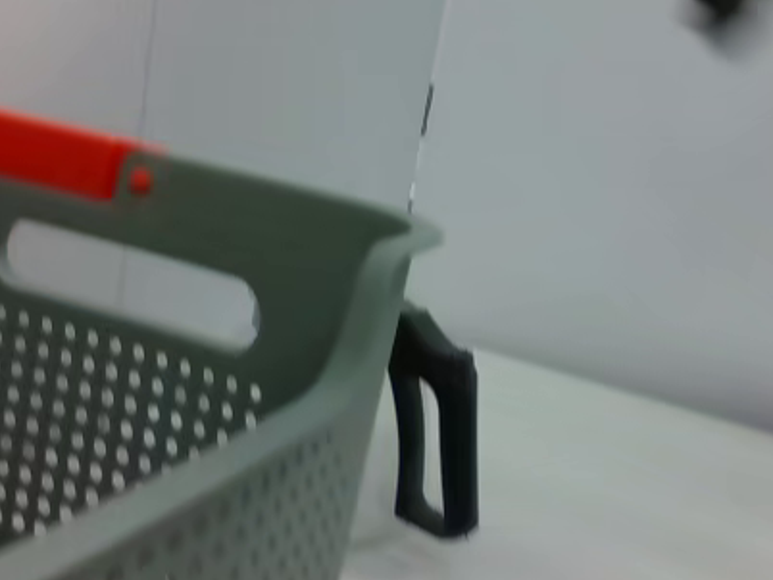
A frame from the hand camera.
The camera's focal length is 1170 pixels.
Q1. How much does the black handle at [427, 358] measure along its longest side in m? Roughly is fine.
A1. 0.10 meters

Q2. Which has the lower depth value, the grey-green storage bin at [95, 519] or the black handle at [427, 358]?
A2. the grey-green storage bin

